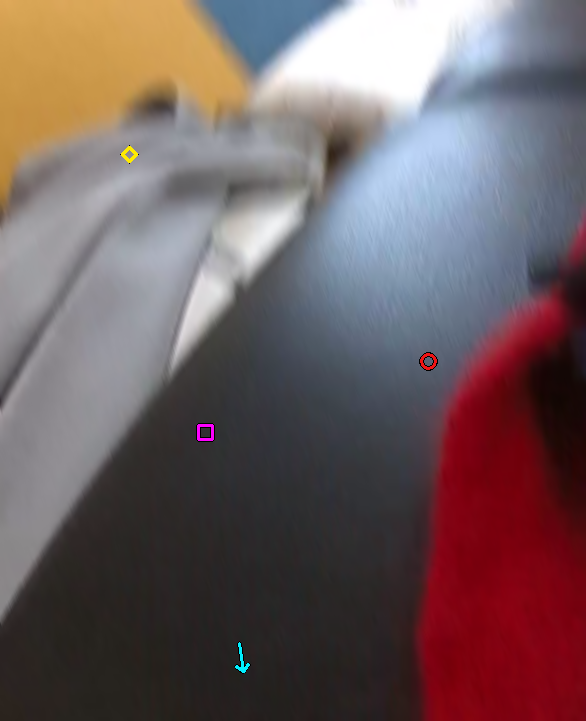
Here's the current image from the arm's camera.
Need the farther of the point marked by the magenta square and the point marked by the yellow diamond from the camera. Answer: The point marked by the yellow diamond.
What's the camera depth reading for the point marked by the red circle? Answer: 16 centimeters.
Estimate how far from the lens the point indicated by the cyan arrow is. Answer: 13 centimeters.
